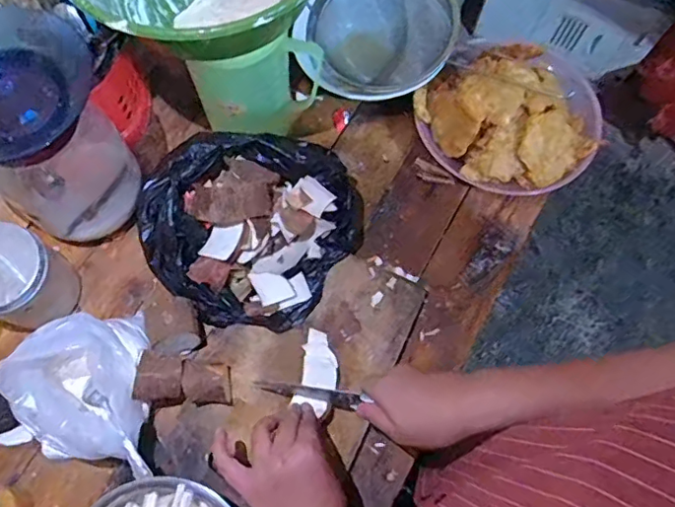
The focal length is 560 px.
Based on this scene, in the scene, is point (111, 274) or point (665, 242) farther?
point (665, 242)

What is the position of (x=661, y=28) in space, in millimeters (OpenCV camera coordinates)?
(839, -584, 1484)

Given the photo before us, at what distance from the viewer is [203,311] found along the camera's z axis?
0.59 meters

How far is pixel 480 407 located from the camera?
16.93 inches

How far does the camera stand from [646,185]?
164.5cm

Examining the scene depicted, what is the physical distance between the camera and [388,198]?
26.87 inches

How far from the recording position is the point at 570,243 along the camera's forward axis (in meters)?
1.57

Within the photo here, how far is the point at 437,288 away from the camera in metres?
0.64

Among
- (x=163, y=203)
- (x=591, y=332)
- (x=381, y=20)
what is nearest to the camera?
(x=163, y=203)

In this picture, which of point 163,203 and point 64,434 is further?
point 163,203

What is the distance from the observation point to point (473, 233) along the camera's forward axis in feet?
2.19

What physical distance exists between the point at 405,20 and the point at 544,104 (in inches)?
8.40

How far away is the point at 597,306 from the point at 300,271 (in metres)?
1.16

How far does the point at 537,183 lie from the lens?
2.140 ft

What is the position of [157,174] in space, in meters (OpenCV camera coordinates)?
(-0.194, -0.085, 0.590)

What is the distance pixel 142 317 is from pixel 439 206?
0.37 metres

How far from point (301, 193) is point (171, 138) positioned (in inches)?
8.55

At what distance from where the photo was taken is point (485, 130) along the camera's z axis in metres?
0.66

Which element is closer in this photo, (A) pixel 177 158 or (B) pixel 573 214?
(A) pixel 177 158

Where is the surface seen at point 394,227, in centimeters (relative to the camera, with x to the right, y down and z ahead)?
(6.8, -3.1, 66.9)

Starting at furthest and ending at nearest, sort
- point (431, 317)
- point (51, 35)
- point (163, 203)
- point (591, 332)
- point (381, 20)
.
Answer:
1. point (591, 332)
2. point (381, 20)
3. point (431, 317)
4. point (163, 203)
5. point (51, 35)

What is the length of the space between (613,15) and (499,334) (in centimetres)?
90.2

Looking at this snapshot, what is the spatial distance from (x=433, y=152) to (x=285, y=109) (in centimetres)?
18.1
